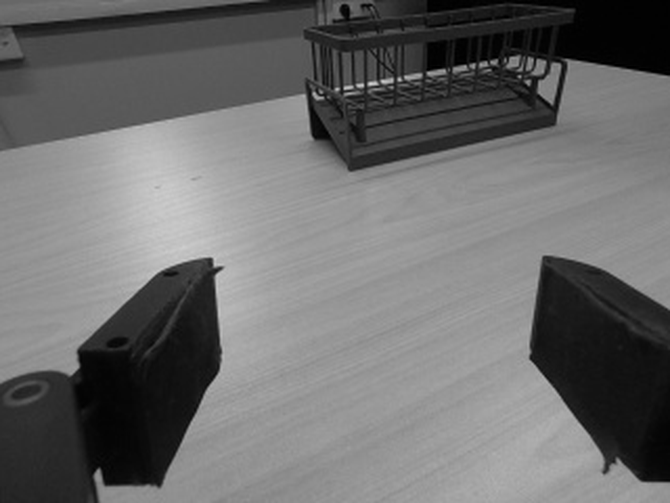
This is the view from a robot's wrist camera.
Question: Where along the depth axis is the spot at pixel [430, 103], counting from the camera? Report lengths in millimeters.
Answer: The picture puts the spot at pixel [430, 103] at a depth of 510 millimeters.

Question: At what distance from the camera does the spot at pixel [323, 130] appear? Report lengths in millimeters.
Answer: The scene depth at the spot at pixel [323, 130] is 518 millimeters.

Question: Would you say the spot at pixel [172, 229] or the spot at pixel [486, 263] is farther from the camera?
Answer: Of the spot at pixel [172, 229] and the spot at pixel [486, 263], the more distant from the viewpoint is the spot at pixel [172, 229].

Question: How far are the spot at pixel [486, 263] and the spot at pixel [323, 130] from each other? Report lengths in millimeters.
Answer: The spot at pixel [486, 263] and the spot at pixel [323, 130] sit about 289 millimeters from each other.

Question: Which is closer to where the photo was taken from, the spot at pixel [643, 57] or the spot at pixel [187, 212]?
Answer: Comparing the spot at pixel [643, 57] with the spot at pixel [187, 212], the nearer to the camera is the spot at pixel [187, 212].

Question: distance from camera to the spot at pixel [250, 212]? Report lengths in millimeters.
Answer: From the viewpoint of this photo, the spot at pixel [250, 212] is 374 millimeters away.

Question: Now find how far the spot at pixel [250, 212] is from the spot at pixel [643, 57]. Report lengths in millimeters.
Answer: The straight-line distance between the spot at pixel [643, 57] and the spot at pixel [250, 212] is 1019 millimeters.

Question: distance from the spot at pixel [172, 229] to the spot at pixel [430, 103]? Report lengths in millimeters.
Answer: A string stretched from the spot at pixel [172, 229] to the spot at pixel [430, 103] would measure 317 millimeters.

